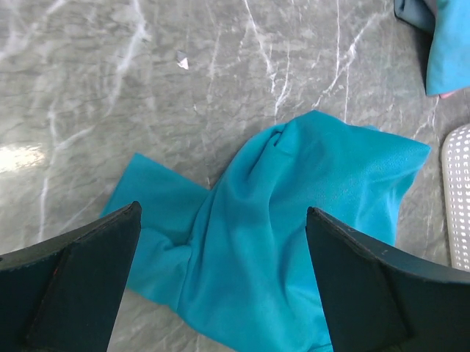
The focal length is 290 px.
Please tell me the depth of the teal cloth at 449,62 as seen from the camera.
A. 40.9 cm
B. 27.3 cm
A
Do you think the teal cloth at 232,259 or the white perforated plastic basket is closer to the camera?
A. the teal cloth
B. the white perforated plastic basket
A
